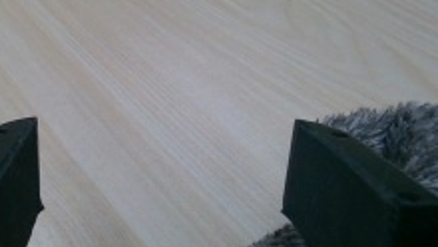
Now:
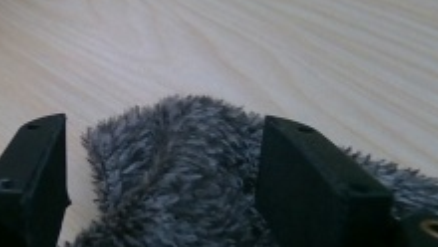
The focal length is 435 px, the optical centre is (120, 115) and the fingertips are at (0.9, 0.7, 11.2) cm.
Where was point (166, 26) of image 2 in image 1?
[368, 48]
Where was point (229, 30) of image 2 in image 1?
[437, 58]
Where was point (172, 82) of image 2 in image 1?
[379, 97]
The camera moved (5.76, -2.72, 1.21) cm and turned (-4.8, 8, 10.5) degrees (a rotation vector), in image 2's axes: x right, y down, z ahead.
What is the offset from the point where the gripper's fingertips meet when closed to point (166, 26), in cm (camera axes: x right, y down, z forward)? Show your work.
Match in image 1: (368, 48)
Lens distortion: small
Without the rotation = (368, 48) rotated by (4.8, -8, -10.5) degrees = (279, -21)
Parallax in x = 279 − 166 = 113 px
Pixels from centre = 279 − 120 = 159 px
Depth = (focal length × move right − pixels from centre × move ahead) ÷ parallax = (435 × 5.76 − 159 × 1.21) ÷ 113 = (2505.6 − 192.39) ÷ 113 = 2313.21 ÷ 113 = 20.5 cm
Right of the camera = (x − centre x) × depth ÷ focal length = (166 − 120) × 20.5 ÷ 435 = 2.2 cm
Down from the camera = (y − centre y) × depth ÷ focal length = (26 − 115) × 20.5 ÷ 435 = -4.2 cm
Offset = (right, down, depth) − fingertips = (2.2, -4.2, 20.5) − (0.9, 0.7, 11.2) = (1.3, -4.9, 9.3) cm
Would the fingertips close on that exact spot? no
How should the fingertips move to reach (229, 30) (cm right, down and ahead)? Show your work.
Match in image 1: (437, 58)
Lens distortion: small
Without the rotation = (437, 58) rotated by (4.8, -8, -10.5) degrees = (340, -21)
Parallax in x = 340 − 229 = 111 px
Pixels from centre = 340 − 120 = 220 px
Depth = (focal length × move right − pixels from centre × move ahead) ÷ parallax = (435 × 5.76 − 220 × 1.21) ÷ 111 = (2505.6 − 266.2) ÷ 111 = 2239.4 ÷ 111 = 20.2 cm
Right of the camera = (x − centre x) × depth ÷ focal length = (229 − 120) × 20.2 ÷ 435 = 5.1 cm
Down from the camera = (y − centre y) × depth ÷ focal length = (30 − 115) × 20.2 ÷ 435 = -3.9 cm
Offset = (right, down, depth) − fingertips = (5.1, -3.9, 20.2) − (0.9, 0.7, 11.2) = (4.2, -4.6, 9.0) cm
Would the fingertips close on that exact spot? no
